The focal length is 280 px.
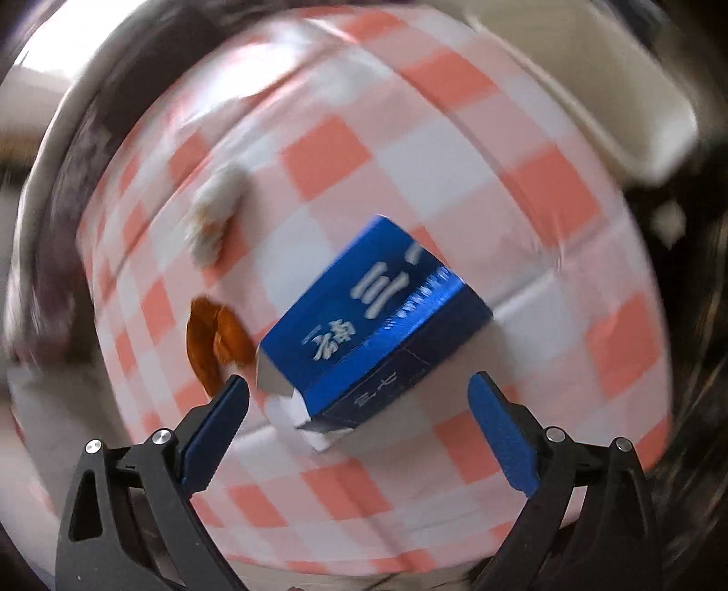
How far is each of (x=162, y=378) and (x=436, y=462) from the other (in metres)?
0.272

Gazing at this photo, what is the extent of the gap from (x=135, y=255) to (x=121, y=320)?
0.092 m

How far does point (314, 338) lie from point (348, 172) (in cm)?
11.1

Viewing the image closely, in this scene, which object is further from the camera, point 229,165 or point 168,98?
point 168,98

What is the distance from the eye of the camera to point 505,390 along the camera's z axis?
0.144 meters

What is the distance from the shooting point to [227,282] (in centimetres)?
20.5

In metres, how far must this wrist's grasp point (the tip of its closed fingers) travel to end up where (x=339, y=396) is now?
0.017

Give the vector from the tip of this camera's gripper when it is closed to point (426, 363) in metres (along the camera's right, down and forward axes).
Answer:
(0.037, -0.001, 0.016)

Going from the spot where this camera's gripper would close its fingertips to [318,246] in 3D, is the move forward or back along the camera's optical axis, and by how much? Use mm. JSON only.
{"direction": "forward", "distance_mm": 50}

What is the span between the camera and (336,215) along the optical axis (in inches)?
6.96

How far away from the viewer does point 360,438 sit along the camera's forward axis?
171 mm

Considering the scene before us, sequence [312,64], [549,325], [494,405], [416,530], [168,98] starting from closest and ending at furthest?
[494,405] < [549,325] < [416,530] < [312,64] < [168,98]

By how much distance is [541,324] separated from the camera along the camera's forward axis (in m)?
0.138

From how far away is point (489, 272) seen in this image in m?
0.148

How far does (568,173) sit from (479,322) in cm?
11.8

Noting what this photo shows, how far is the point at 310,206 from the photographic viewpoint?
18.2cm

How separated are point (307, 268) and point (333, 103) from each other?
13.2 cm

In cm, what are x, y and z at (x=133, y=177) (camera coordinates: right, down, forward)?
(-30.9, -17.1, 26.2)

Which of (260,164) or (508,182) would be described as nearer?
(508,182)

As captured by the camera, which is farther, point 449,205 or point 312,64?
point 312,64

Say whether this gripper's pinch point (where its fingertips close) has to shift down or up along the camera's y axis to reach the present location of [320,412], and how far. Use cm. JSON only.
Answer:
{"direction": "down", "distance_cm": 2.3}

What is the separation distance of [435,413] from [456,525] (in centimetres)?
10.2

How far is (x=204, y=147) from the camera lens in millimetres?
216

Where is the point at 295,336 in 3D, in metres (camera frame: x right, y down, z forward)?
(-0.034, 0.019, 0.148)

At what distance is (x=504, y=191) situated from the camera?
0.472 feet

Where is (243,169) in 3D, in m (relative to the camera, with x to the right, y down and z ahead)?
(-0.096, -0.109, 0.201)

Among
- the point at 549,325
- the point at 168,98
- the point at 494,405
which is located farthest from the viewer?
the point at 168,98
